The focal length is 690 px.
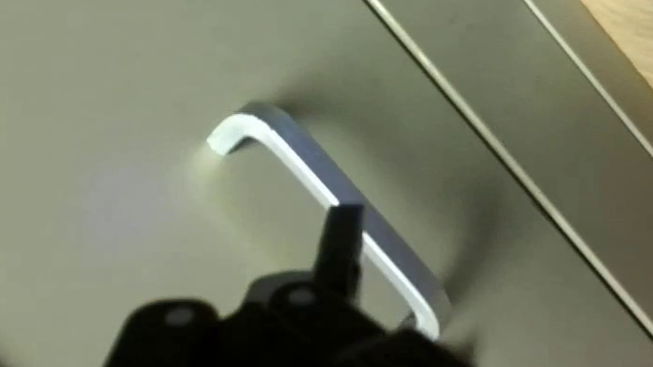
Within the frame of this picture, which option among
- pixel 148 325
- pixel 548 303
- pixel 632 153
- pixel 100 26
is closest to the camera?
pixel 148 325

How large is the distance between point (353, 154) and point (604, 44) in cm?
18.8

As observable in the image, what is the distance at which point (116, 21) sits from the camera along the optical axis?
0.236 meters

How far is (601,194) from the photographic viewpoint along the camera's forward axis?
0.317 metres

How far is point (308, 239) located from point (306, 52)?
7.7cm

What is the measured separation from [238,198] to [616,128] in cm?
21.1

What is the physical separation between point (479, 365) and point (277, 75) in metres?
0.130

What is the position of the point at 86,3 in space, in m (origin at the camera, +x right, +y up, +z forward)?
(-0.077, 0.059, 0.233)

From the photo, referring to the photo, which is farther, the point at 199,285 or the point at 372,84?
the point at 372,84

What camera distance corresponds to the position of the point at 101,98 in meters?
0.223

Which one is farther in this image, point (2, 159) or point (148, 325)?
point (2, 159)

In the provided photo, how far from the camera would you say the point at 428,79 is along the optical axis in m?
0.295

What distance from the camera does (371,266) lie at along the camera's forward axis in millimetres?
232

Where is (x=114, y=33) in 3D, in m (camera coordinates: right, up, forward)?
(-0.069, 0.049, 0.234)

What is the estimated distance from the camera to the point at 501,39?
0.326 m

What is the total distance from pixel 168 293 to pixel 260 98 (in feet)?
0.255

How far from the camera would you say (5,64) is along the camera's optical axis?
8.45 inches

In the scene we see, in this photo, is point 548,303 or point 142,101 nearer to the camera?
point 142,101

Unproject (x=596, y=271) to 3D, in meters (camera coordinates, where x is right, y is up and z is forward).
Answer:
(0.122, -0.040, 0.301)

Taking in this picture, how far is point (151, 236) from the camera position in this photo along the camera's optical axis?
0.703 ft

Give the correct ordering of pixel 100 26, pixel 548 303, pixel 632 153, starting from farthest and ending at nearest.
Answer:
pixel 632 153 → pixel 548 303 → pixel 100 26

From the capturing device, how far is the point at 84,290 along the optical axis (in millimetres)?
200

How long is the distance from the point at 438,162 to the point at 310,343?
0.182 meters
